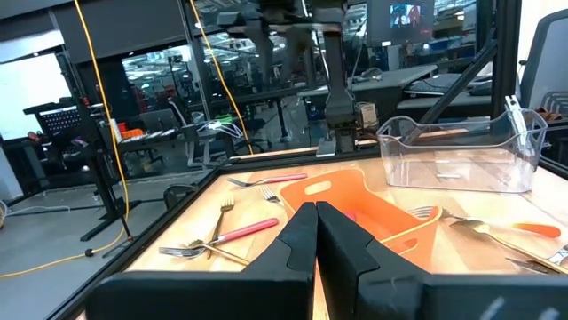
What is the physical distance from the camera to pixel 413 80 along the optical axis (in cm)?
114.8

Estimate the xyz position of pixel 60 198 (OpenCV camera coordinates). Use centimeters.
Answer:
(-312.8, 49.0, 393.9)

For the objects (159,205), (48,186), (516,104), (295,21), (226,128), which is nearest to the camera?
(295,21)

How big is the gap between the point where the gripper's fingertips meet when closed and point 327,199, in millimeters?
357

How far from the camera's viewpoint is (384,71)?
1553 mm

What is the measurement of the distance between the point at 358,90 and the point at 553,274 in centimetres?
91.9

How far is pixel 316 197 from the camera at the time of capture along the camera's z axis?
1.485 feet

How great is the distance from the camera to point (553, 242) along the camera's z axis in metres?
0.336

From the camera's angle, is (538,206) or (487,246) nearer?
(487,246)

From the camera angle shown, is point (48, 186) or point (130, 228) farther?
point (48, 186)

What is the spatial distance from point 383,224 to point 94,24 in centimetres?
386.8

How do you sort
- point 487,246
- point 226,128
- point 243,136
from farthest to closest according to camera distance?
point 243,136 > point 226,128 > point 487,246

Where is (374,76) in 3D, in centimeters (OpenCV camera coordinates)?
(40.8, -40.1, 133.4)

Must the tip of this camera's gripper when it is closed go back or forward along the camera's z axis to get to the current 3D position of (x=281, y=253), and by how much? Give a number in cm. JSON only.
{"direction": "back", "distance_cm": 4.4}

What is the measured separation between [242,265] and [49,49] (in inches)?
163.97

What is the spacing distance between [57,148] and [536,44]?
3093 mm

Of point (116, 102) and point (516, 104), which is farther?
point (116, 102)

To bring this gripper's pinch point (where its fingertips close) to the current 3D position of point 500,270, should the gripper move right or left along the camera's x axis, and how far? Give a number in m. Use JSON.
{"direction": "right", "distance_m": 0.223}

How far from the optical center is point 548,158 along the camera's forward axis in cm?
54.1

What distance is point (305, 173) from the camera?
693 mm

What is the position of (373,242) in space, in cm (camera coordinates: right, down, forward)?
(2.2, 2.0, 7.2)

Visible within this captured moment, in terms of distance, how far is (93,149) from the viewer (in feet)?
7.491

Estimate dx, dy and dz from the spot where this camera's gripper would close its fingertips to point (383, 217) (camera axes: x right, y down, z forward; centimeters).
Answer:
(12.9, 5.8, 30.1)

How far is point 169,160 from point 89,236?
4.127ft

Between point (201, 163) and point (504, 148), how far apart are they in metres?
3.085

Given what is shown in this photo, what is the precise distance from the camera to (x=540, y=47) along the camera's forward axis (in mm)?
1090

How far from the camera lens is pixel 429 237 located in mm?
286
